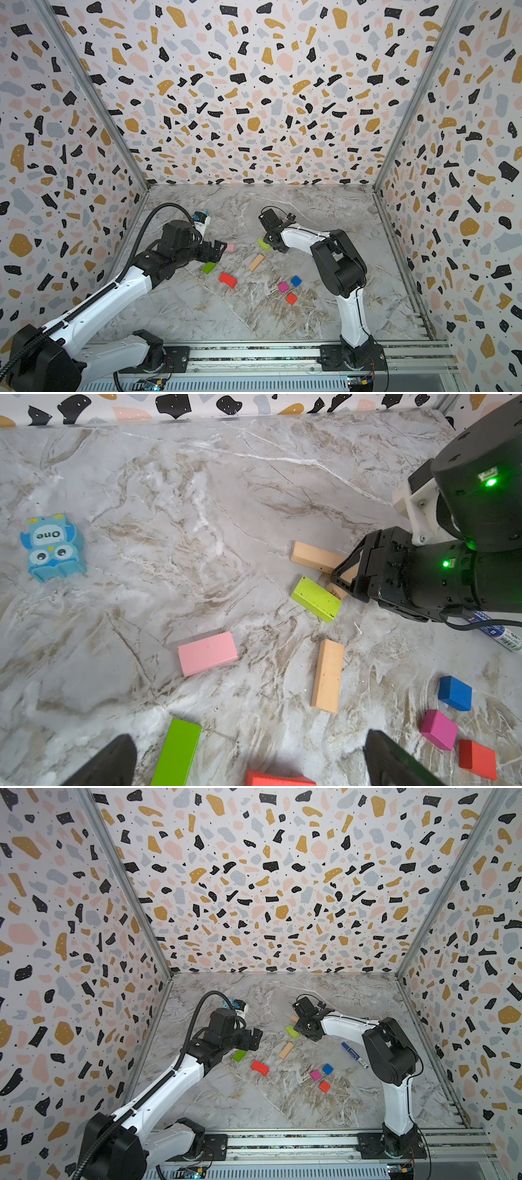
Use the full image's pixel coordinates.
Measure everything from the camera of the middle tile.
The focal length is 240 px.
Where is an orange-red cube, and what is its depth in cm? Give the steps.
Pixel: (477, 759)
Opposite edges: (472, 772), (484, 746)
Apparent size = sqrt((484 - 472)^2 + (772 - 746)^2) = 29 px
Physical size: about 3.2 cm
Distance = focal length * physical size / apparent size = 240 * 3.2 / 29 = 26.5 cm
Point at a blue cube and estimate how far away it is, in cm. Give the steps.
Pixel: (455, 693)
Opposite edges: (449, 706), (461, 682)
Apparent size = sqrt((461 - 449)^2 + (706 - 682)^2) = 27 px
Physical size: about 3.3 cm
Distance = focal length * physical size / apparent size = 240 * 3.3 / 27 = 29.3 cm
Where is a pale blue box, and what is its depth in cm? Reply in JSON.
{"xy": [53, 548], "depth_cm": 26.6}
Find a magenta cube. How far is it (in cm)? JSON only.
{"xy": [438, 729], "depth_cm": 27.5}
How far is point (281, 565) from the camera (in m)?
0.335
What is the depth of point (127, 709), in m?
0.240
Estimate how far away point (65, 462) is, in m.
0.331
